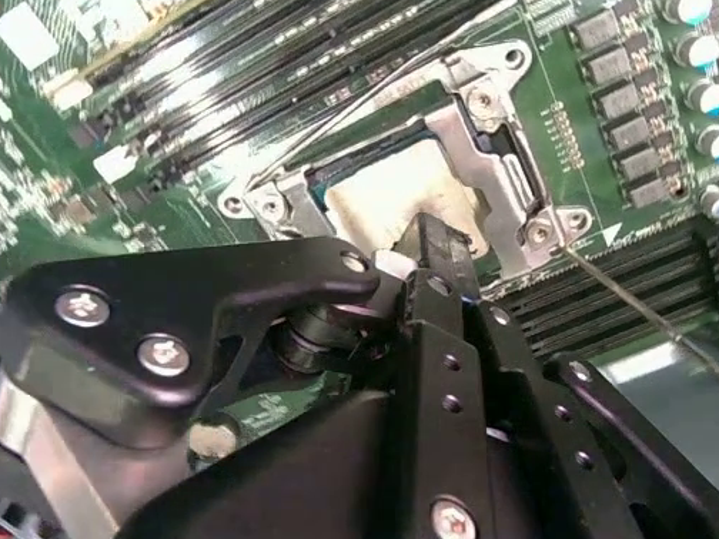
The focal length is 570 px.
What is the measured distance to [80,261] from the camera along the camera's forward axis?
0.256 feet

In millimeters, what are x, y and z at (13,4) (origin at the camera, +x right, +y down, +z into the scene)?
(-92, -70, 155)

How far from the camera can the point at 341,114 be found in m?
0.164

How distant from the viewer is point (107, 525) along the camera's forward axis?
0.203 feet

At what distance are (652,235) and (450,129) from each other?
0.273 feet

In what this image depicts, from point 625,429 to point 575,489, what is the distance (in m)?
0.035

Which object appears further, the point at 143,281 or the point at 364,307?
the point at 364,307

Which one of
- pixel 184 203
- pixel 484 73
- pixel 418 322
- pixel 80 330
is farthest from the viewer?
pixel 184 203

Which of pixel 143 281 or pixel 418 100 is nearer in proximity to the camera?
pixel 143 281

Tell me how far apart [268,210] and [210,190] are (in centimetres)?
2.0

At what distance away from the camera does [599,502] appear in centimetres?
7.4

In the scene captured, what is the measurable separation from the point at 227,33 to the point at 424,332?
0.105 m

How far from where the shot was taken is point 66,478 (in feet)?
0.219

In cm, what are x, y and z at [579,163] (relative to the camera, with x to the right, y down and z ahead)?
(6.8, -3.3, 16.9)

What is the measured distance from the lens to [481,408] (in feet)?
0.278

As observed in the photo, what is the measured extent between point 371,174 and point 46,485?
11.8 cm

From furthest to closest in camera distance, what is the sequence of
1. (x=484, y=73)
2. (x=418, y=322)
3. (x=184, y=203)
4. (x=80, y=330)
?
(x=184, y=203)
(x=484, y=73)
(x=418, y=322)
(x=80, y=330)

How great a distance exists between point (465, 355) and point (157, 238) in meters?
0.129

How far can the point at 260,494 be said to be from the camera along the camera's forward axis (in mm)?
63

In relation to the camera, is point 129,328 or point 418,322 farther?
point 418,322

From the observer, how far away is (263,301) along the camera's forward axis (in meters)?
0.092

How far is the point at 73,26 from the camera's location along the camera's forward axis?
15.7cm

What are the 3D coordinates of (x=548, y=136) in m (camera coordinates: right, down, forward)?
(0.056, -0.040, 0.166)
